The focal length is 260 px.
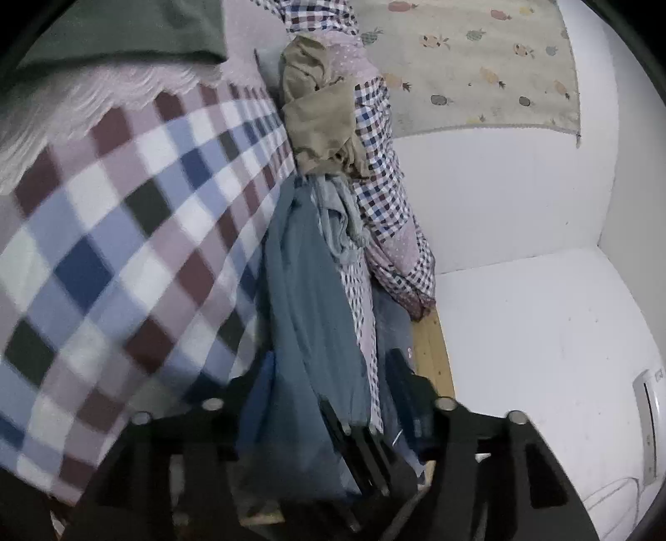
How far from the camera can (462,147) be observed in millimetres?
1148

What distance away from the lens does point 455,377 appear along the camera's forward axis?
4.257 feet

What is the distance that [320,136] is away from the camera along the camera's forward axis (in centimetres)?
35.8

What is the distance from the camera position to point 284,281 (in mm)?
209

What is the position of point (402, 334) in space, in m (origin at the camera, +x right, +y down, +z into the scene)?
(0.379, 0.231, 1.250)

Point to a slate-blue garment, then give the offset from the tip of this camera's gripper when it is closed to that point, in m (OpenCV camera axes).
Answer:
(309, 316), offset (-0.018, -0.008, 0.120)

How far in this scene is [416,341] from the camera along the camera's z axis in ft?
4.785

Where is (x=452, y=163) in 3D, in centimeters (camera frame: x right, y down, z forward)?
(71.8, -72.3, 122.2)

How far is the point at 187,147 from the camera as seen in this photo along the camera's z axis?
4.71 inches

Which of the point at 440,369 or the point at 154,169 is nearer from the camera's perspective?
the point at 154,169

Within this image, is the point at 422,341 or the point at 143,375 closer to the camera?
the point at 143,375

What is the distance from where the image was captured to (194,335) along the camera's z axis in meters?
0.124

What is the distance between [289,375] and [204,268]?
0.267ft

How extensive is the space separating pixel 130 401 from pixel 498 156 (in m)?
1.746

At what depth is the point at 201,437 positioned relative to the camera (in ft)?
0.204

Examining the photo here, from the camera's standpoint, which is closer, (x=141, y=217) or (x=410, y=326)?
(x=141, y=217)

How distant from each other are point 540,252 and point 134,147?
241.3 cm

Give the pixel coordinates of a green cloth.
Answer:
(124, 33)
